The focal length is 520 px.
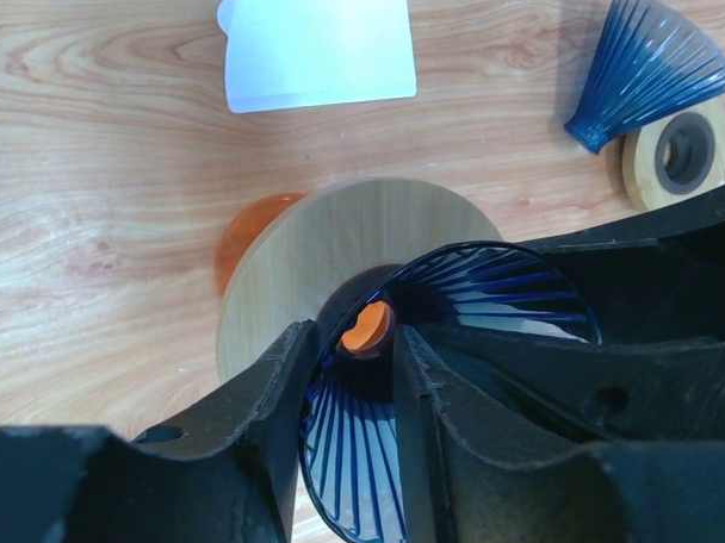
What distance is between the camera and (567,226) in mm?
391

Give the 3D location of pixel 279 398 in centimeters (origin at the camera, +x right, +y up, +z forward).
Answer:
(-1.5, -2.2, 9.0)

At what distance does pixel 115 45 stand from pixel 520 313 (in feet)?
0.764

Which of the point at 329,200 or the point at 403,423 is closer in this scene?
the point at 403,423

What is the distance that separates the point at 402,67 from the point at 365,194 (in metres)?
0.175

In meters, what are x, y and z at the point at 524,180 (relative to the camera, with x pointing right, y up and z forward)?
(0.114, 0.065, 0.367)

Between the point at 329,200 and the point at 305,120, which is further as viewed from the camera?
the point at 305,120

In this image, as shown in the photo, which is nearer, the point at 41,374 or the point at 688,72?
the point at 41,374

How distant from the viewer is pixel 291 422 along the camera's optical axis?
9.2 centimetres

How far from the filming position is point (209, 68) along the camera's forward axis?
272mm

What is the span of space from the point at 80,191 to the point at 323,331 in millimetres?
176

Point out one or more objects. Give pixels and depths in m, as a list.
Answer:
- wood disc [366, 236]: 0.174 m
- dripper [485, 285]: 0.156 m
- table [20, 160]: 0.249 m

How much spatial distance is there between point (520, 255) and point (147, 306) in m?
0.219

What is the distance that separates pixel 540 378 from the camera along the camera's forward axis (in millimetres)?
111

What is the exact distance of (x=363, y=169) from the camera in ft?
1.045

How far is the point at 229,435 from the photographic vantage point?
71mm

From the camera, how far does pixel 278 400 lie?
0.089 m

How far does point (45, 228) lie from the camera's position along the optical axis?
259 mm
